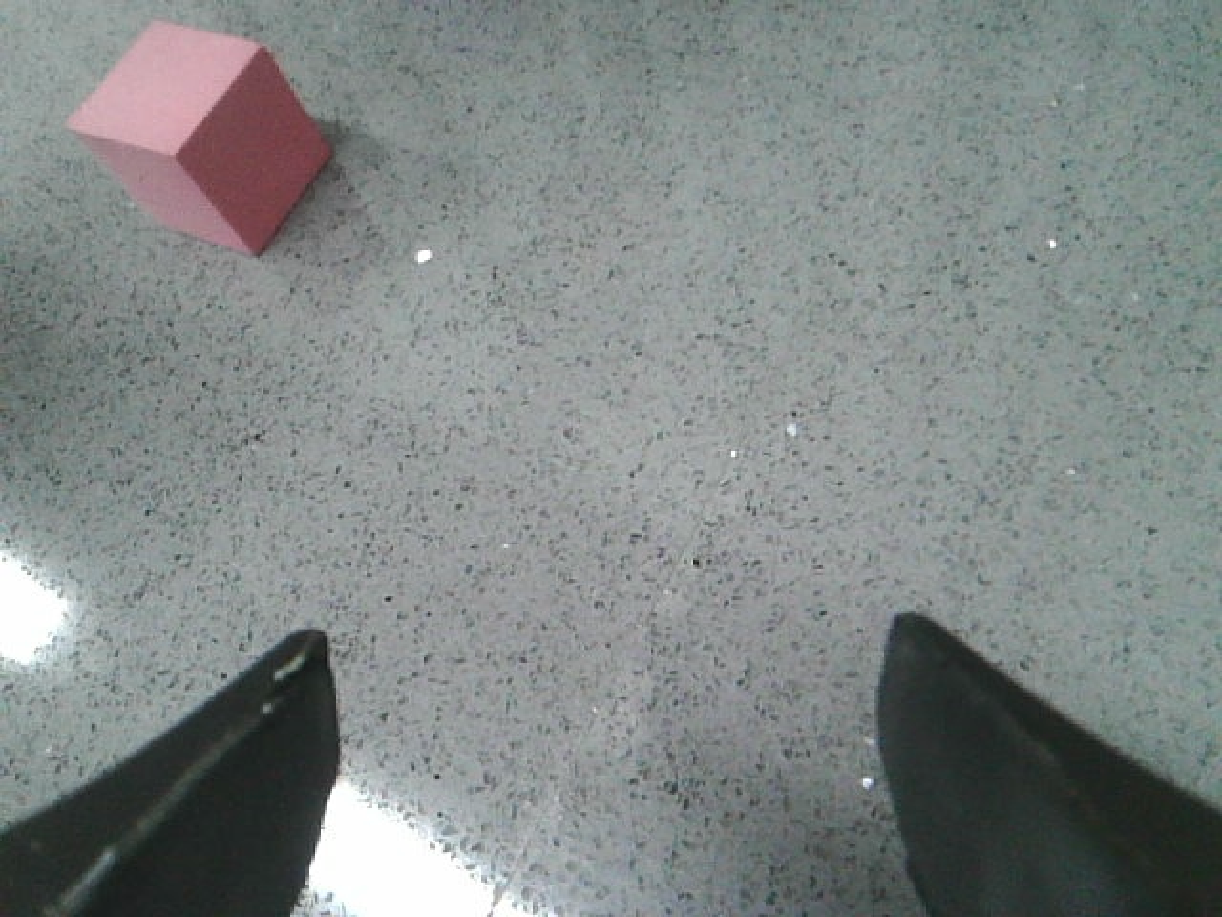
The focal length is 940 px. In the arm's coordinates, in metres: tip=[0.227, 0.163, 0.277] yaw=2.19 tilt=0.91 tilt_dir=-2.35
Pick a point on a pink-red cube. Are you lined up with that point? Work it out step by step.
Pink-red cube: at (197, 119)
Going straight down, the gripper lands at: (764, 858)
Gap right in the image ≈ -0.178 m
Gap up in the image ≈ 0.248 m
Image right, in the arm's axes = (cos(yaw), sin(yaw)) = (cos(2.19), sin(2.19)) = (-0.580, 0.814)
Image up, in the arm's axes = (-sin(yaw), cos(yaw)) = (-0.814, -0.580)
Move = gap right × image right + gap up × image up = -0.178 × (-0.580, 0.814) + 0.248 × (-0.814, -0.580) = (-0.099, -0.289) m
Goal = tip + move = (0.227, 0.163) + (-0.099, -0.289) = (0.128, -0.126) m
Distance to move = √((-0.099)² + (-0.289)²) = 0.305 m
Lined up (within 0.02 m)? 0.305 ≥ 0.02, so no
